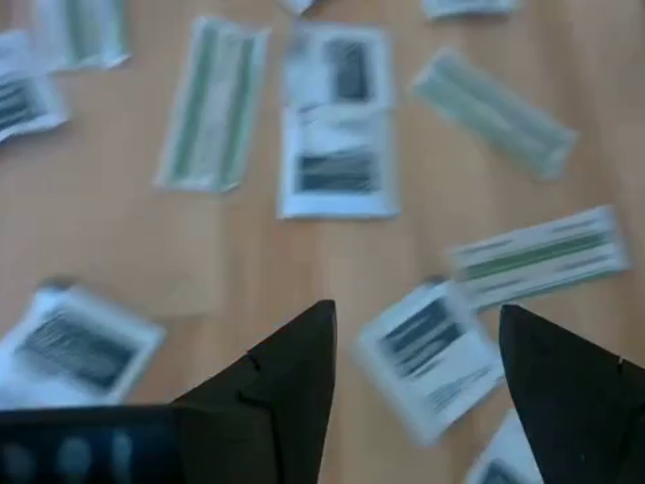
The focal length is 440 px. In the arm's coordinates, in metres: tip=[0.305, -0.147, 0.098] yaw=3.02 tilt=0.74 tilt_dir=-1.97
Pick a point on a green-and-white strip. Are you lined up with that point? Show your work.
Green-and-white strip: pixel (206, 153)
Where the gripper would land if lowered straight down: (360, 357)
Gap right in the image ≈ -0.074 m
Gap up in the image ≈ 0.088 m
Image right, in the arm's axes = (cos(yaw), sin(yaw)) = (cos(3.02), sin(3.02)) = (-0.993, 0.121)
Image up, in the arm's axes = (-sin(yaw), cos(yaw)) = (-0.121, -0.993)
Move = gap right × image right + gap up × image up = -0.074 × (-0.993, 0.121) + 0.088 × (-0.121, -0.993) = (0.063, -0.096) m
Target = tip + move = (0.305, -0.147) + (0.063, -0.096) = (0.368, -0.243) m
Distance to move = √(0.063² + (-0.096)²) = 0.115 m
Lined up (within 0.02 m)? 0.115 ≥ 0.02, so no
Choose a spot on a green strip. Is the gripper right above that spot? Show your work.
Green strip: pixel (578, 244)
Where the gripper would land if lowered straight down: (360, 357)
Gap right in the image ≈ 0.114 m
Gap up in the image ≈ 0.059 m
Image right, in the arm's axes = (cos(yaw), sin(yaw)) = (cos(3.02), sin(3.02)) = (-0.993, 0.121)
Image up, in the arm's axes = (-sin(yaw), cos(yaw)) = (-0.121, -0.993)
Move = gap right × image right + gap up × image up = 0.114 × (-0.993, 0.121) + 0.059 × (-0.121, -0.993) = (-0.120, -0.045) m
Target = tip + move = (0.305, -0.147) + (-0.120, -0.045) = (0.185, -0.192) m
Distance to move = √((-0.120)² + (-0.045)²) = 0.128 m
Lined up (within 0.02 m)? 0.128 ≥ 0.02, so no
